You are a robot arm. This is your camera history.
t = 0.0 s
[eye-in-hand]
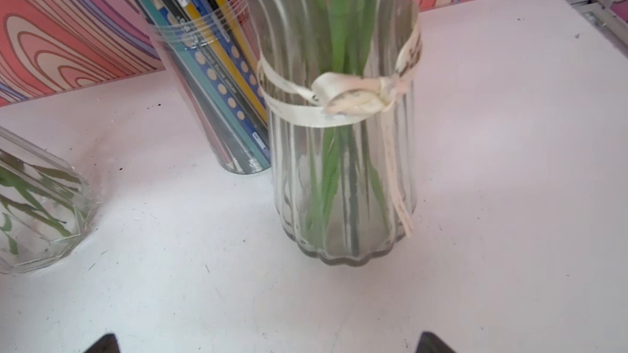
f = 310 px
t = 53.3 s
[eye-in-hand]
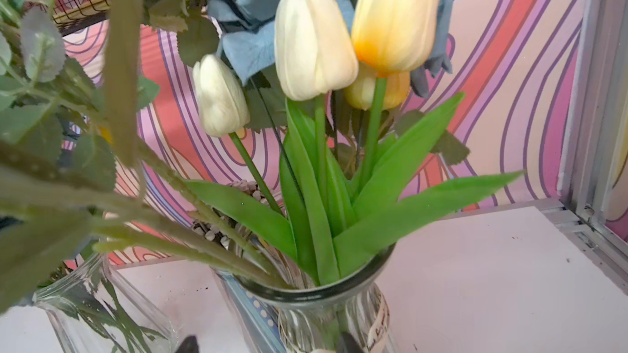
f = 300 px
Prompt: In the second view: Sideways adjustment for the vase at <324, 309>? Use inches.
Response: Right 1.0 inches

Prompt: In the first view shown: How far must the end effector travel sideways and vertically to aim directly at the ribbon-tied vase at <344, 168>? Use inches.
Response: Right 1.5 inches / up 0.8 inches

